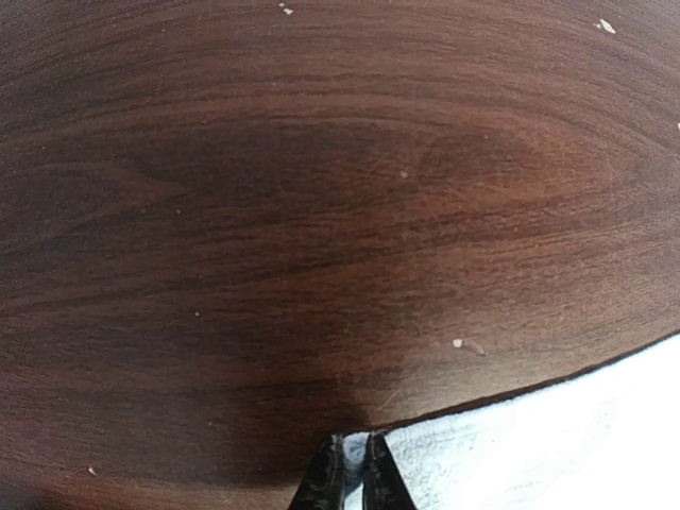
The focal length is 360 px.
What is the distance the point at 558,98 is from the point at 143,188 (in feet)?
0.43

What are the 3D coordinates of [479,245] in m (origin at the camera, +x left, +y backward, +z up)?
(-0.037, -0.096, 0.006)

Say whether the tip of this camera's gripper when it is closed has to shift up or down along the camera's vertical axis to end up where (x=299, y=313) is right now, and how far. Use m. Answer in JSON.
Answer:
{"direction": "up", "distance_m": 0.040}

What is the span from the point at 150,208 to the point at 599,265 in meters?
0.14

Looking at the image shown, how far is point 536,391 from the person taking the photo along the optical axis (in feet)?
0.33

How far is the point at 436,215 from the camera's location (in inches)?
3.71

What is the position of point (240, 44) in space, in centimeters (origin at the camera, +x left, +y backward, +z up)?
(3.1, -8.6, 6.4)

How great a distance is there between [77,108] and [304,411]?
0.379 ft

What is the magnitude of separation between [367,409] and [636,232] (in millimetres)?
115

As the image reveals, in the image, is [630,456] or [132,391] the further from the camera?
[630,456]

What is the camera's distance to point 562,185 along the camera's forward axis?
0.10 metres

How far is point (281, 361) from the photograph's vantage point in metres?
0.09

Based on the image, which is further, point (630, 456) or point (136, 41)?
point (630, 456)

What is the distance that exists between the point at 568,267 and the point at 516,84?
0.198 feet

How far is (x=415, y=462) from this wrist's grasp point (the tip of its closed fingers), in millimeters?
22

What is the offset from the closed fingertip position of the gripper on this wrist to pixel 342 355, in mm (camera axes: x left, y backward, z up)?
(3, -1, 29)

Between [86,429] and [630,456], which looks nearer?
[86,429]

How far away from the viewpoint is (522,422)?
3.96 inches

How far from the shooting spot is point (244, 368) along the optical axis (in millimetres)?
92

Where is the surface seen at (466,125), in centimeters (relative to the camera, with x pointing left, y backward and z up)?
(-3.4, -9.4, 4.0)

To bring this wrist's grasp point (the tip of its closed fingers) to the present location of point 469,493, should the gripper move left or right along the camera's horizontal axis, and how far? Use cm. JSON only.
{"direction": "right", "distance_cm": 4.0}

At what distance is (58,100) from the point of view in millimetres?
81

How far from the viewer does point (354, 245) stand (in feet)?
0.30

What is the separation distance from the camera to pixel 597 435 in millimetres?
105
